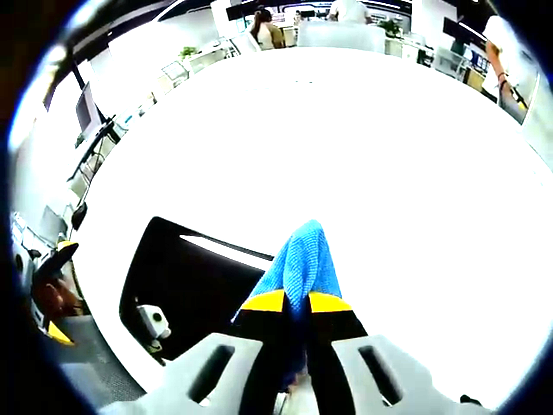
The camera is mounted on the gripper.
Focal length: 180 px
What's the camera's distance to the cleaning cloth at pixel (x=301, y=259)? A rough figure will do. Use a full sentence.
The distance from the camera to the cleaning cloth at pixel (x=301, y=259) is 0.10 m.

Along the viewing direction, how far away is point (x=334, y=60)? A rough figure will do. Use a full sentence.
Measured from the camera, point (x=334, y=60) is 0.44 m away.

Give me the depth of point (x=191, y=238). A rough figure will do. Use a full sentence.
Relative to the camera, point (x=191, y=238) sits at a depth of 0.17 m.

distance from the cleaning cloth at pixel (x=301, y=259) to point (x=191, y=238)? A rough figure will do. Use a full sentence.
The actual distance between the cleaning cloth at pixel (x=301, y=259) and point (x=191, y=238) is close to 0.13 m.

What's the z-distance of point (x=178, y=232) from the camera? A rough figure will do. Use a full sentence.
The camera sees point (x=178, y=232) at a depth of 0.18 m.

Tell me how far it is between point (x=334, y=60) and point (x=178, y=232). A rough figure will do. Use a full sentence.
The vector from point (x=334, y=60) to point (x=178, y=232) has a length of 0.65 m.

